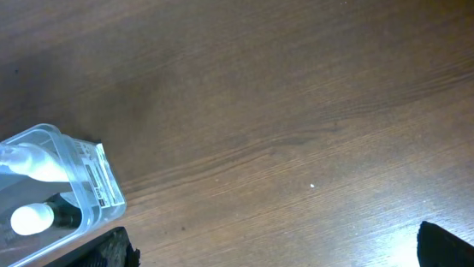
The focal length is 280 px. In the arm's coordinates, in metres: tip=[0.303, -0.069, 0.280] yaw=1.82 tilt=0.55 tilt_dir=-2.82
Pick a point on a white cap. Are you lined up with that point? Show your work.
White cap: pixel (32, 218)
Going straight down, the gripper lands at: (273, 192)
Offset right in the picture: about -0.245 m
Offset up in the picture: about -0.022 m
Picture right, in the arm's axes = (cos(yaw), sin(yaw)) = (cos(1.82), sin(1.82)) = (-0.247, 0.969)
Picture up, in the arm's axes = (-sin(yaw), cos(yaw)) = (-0.969, -0.247)
Move = offset right * picture right + offset up * picture up = -0.245 * (-0.247, 0.969) + (-0.022) * (-0.969, -0.247) = (0.082, -0.232) m
Goal = tip + move = (0.303, -0.069) + (0.082, -0.232) = (0.385, -0.301) m
Length of the move = sqrt(0.082^2 + (-0.232)^2) = 0.246 m
Lined up (within 0.02 m)? 0.246 >= 0.02, so no
